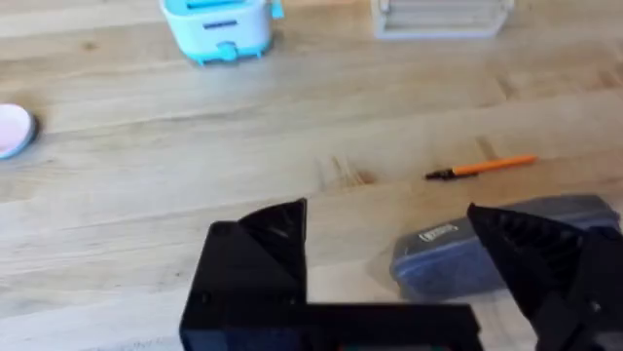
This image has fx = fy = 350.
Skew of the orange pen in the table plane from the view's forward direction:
83 degrees
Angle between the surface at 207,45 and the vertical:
5 degrees
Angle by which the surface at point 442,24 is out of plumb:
72 degrees
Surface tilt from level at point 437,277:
60 degrees
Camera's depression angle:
64 degrees
